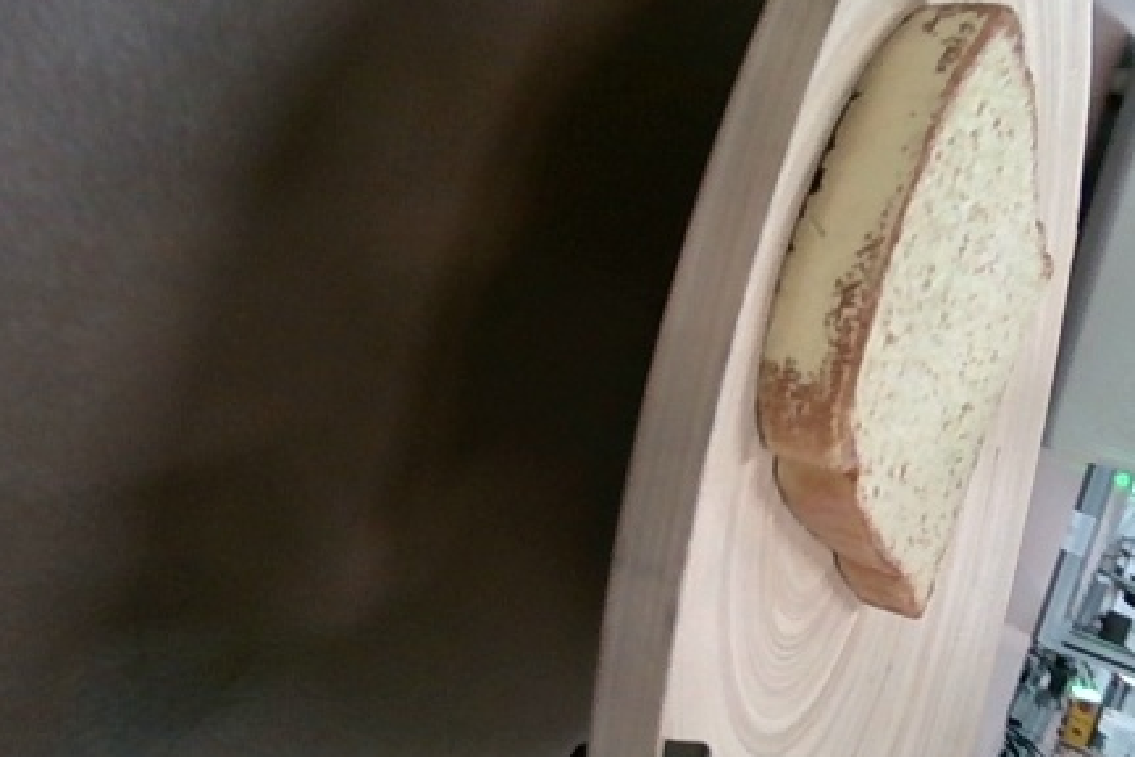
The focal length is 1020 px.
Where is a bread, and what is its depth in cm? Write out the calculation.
Pixel: (912, 274)
Edge pixels: (816, 535), (1012, 11)
Span in the image = √((1012 - 816)² + (535 - 11)²) = 559 px
Real span ≈ 9.2 cm
Distance from the camera = focal length · real span / span in the image = 1020 · 9.2 / 559 = 16.8 cm
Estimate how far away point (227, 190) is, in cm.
10.7
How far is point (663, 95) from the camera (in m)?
0.175
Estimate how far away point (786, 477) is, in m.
0.167
